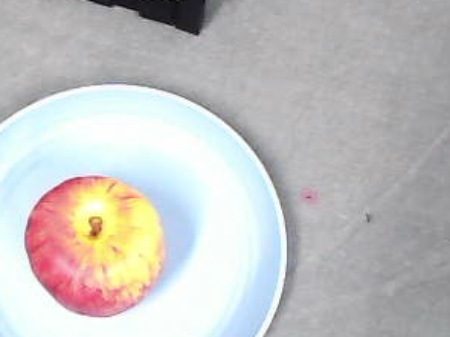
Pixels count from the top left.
Give your best guess for how wide the apple is.
A) 7 centimetres
B) 11 centimetres
Answer: A
